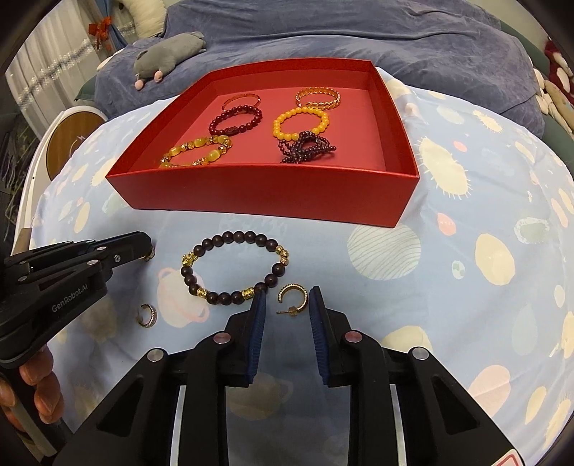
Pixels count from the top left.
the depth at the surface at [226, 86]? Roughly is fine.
~28 centimeters
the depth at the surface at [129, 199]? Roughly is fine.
~17 centimeters
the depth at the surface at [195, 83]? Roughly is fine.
~23 centimeters
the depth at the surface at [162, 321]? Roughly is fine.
~13 centimeters
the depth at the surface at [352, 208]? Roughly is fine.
~13 centimeters
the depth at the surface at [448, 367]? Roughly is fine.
~9 centimeters
